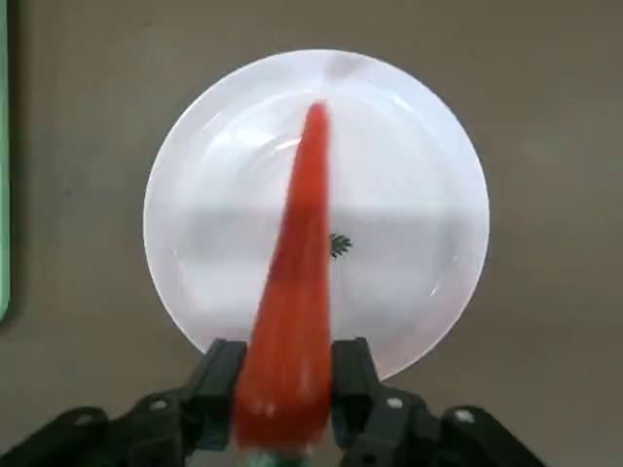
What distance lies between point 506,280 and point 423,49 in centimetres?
14.5

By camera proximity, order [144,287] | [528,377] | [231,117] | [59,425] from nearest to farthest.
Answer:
[59,425] < [231,117] < [144,287] < [528,377]

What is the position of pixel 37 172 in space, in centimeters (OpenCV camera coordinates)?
(-14.9, -3.5, 20.1)

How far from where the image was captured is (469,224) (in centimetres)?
21.3

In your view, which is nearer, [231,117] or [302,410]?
[302,410]

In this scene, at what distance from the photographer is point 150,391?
223 millimetres

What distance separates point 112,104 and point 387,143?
0.493 ft

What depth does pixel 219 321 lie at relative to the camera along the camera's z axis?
0.21m

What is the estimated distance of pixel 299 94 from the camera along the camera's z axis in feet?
0.65

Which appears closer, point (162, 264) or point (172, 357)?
point (162, 264)

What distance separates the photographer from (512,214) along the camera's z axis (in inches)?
8.85

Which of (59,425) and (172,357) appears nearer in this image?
(59,425)

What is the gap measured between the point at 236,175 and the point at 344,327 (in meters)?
0.11

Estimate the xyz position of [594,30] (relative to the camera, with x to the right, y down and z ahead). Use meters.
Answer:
(0.159, -0.118, 0.213)

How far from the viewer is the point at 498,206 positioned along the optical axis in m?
0.22

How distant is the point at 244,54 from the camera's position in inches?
7.91

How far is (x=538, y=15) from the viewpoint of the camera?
0.21m

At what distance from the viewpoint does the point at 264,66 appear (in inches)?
7.32

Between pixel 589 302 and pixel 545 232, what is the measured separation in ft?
0.18

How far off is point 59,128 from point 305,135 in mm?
131

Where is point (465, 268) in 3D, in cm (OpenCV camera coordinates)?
(8.7, 1.8, 21.7)

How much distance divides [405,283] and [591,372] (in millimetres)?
142

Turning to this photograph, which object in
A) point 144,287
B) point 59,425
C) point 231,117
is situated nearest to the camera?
point 59,425
